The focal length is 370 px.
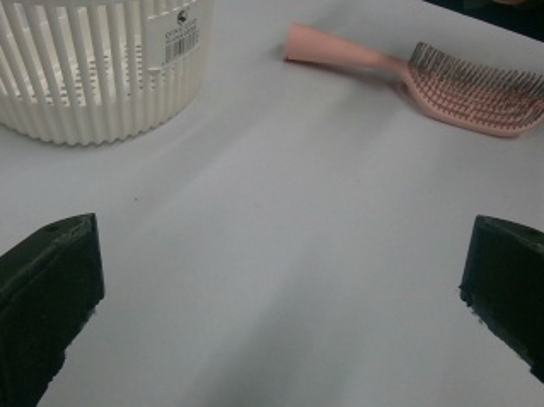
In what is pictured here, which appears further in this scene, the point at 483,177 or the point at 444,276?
the point at 483,177

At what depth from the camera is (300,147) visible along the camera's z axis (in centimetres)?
25.4

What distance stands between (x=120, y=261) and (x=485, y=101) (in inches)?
12.76

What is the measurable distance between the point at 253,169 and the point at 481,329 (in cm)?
14.9

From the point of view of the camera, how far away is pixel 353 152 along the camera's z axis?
0.263m

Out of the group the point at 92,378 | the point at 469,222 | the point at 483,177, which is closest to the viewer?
the point at 92,378

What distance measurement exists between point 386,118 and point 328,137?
2.48 inches

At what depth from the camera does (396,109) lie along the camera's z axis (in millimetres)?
312

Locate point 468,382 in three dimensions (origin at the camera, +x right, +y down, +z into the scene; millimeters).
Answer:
(88, 81, 171)

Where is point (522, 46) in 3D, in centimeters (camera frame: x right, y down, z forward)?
(30.0, -18.8, 46.0)

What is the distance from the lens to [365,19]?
0.426 metres

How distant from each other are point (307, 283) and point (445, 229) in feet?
0.335

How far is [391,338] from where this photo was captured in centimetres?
17.7

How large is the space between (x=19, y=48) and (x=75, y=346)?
13.4cm

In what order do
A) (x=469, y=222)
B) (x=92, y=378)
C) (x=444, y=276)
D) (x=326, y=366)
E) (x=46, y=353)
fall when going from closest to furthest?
(x=46, y=353), (x=92, y=378), (x=326, y=366), (x=444, y=276), (x=469, y=222)

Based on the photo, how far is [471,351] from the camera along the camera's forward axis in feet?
0.596

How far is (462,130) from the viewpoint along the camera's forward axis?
311 millimetres

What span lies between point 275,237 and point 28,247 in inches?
5.52

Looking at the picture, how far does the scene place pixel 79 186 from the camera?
19.5 centimetres

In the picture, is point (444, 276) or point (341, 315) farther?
point (444, 276)

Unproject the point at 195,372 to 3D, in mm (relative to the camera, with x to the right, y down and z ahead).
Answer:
(-31, 69, 148)

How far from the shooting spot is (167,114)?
0.236 metres

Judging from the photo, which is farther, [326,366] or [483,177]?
[483,177]
